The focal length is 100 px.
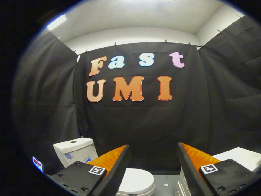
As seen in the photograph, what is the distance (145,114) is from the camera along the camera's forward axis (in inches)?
47.02

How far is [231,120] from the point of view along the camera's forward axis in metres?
0.590

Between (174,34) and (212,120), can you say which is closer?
(212,120)

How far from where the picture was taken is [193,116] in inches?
39.68

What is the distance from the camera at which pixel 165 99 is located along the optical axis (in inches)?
45.31

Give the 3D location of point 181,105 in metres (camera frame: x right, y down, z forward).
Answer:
(0.630, 0.104, 1.082)

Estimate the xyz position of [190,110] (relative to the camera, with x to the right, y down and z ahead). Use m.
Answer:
(0.739, 0.170, 1.036)

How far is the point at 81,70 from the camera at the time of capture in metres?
1.639

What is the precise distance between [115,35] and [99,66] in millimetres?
955

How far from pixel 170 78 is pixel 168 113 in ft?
1.762

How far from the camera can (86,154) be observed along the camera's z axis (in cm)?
63.6

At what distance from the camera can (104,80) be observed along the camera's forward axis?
1.446 metres

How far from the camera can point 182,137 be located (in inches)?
39.80

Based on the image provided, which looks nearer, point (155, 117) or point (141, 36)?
point (155, 117)

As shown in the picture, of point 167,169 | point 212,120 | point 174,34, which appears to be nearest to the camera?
point 212,120

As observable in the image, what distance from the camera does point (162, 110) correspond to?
114.4 centimetres

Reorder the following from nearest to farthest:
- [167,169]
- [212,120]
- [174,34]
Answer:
[212,120] → [167,169] → [174,34]

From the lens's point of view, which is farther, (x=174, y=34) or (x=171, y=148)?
(x=174, y=34)

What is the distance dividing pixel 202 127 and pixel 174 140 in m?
0.416

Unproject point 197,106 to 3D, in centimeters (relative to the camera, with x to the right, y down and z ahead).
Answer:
(82.7, 12.0, 100.9)

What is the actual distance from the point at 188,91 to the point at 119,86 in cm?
92.3

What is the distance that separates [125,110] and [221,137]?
1324mm

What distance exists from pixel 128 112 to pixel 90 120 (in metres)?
0.679
